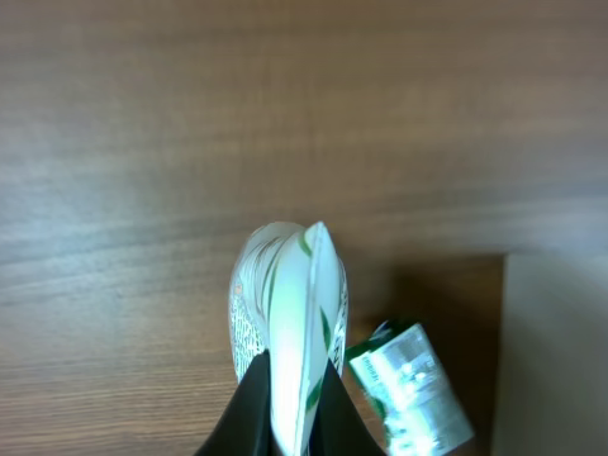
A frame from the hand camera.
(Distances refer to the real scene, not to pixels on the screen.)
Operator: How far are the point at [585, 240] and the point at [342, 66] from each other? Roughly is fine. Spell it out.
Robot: Two hundred thirty-two millimetres
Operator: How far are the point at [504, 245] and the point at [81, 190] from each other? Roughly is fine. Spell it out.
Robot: Three hundred fourteen millimetres
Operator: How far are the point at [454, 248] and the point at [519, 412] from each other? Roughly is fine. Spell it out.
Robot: One hundred nineteen millimetres
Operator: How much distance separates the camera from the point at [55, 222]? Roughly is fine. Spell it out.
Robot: Two hundred eighty-three millimetres
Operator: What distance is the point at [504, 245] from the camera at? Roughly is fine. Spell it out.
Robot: Three hundred fifteen millimetres
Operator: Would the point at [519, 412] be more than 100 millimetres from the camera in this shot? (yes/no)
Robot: Yes
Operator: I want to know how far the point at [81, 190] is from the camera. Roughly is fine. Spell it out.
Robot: Two hundred eighty-seven millimetres
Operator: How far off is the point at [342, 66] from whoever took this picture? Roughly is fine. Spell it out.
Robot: Three hundred ten millimetres
